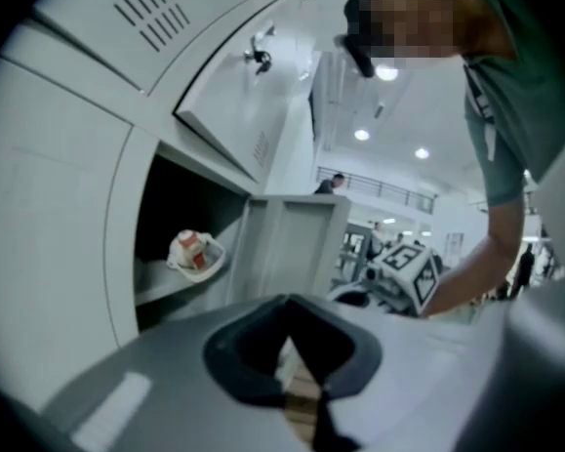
In camera coordinates, pixel column 238, row 152 has a depth of 221 mm.
Looking through the camera, pixel column 407, row 277 is about 138 mm away.
Pixel column 365, row 287 lies at roughly 213 mm from the camera.
Pixel column 390, row 187 has a depth from the camera of 5678 mm.
In camera coordinates, pixel column 229, row 227 has a depth of 401 mm.
The difference in camera distance, pixel column 336, row 145 minus pixel column 197, row 154, is 5903 mm.
The direct distance between pixel column 229, row 227 and pixel column 407, row 277 works out to 400 mm.
